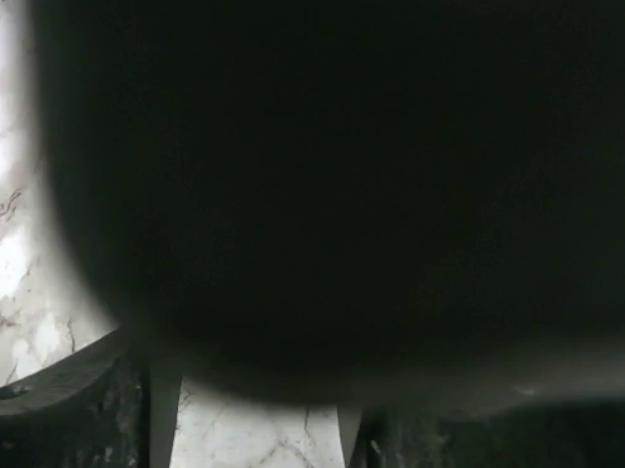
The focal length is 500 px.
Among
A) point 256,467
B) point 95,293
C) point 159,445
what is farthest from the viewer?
point 95,293

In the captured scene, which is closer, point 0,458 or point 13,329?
point 0,458

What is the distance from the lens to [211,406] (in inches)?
10.58

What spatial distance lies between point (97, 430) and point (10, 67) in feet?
1.11

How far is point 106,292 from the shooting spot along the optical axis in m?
0.28

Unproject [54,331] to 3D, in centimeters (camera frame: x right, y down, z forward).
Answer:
(-14.8, 5.6, 27.6)

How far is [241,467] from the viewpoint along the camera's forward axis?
0.26 m

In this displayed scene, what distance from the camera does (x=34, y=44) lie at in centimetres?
32.2

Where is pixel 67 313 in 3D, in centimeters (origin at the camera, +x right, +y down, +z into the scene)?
(-14.2, 4.6, 27.9)

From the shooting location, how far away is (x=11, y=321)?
0.907 ft

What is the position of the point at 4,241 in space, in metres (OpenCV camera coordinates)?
(-0.187, 0.005, 0.288)

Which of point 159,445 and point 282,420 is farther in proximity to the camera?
point 282,420

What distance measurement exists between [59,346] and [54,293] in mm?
31

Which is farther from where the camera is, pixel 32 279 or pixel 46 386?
pixel 32 279

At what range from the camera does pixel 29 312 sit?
27.8 centimetres

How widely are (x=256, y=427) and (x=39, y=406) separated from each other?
222mm

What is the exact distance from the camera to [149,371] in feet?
0.29

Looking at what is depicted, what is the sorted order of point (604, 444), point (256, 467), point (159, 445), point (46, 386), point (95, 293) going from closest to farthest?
1. point (604, 444)
2. point (46, 386)
3. point (159, 445)
4. point (256, 467)
5. point (95, 293)

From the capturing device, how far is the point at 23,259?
0.29m

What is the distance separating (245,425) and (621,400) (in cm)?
25.5

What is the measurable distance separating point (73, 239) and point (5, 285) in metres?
0.05

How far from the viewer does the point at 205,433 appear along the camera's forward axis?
0.870ft

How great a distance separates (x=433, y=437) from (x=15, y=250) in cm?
30.4
